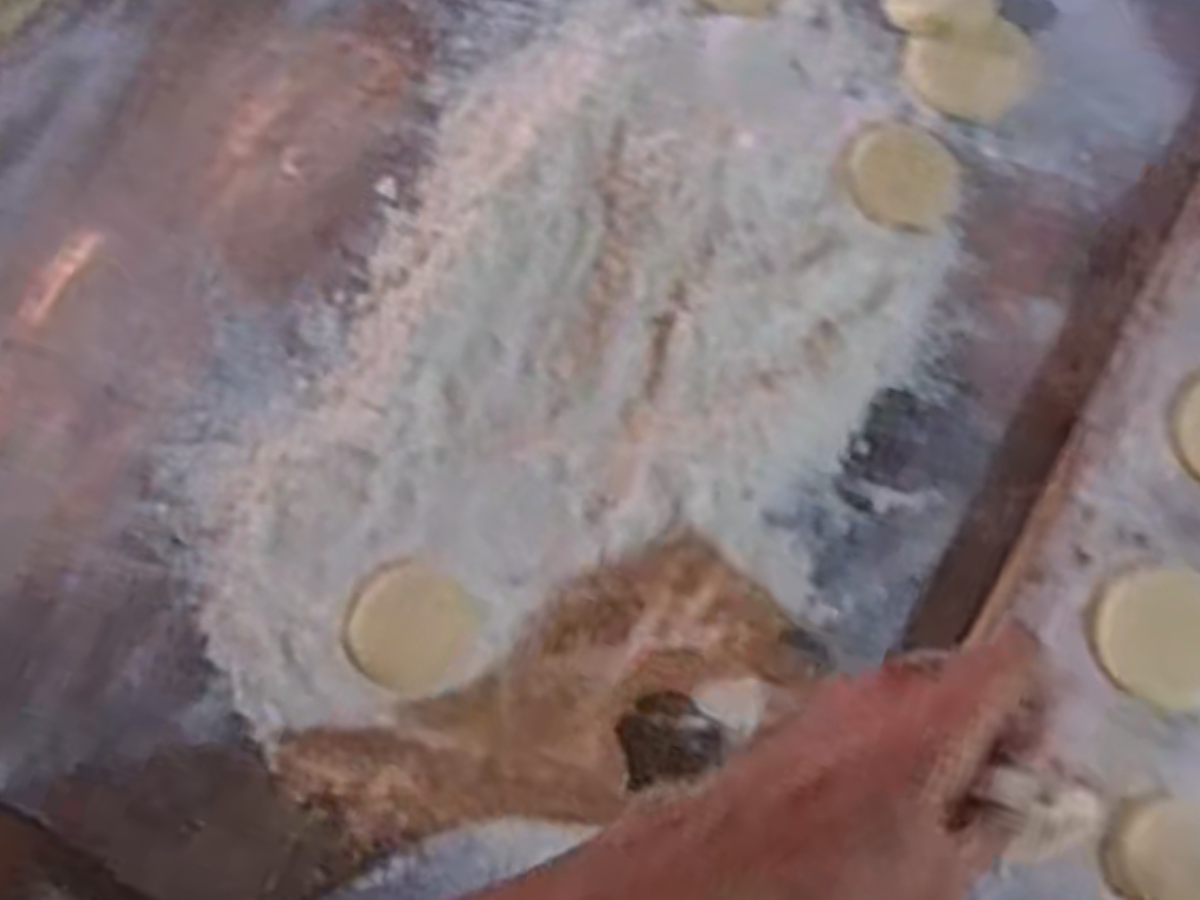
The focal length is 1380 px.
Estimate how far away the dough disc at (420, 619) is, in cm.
53.6
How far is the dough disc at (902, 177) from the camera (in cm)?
62.0
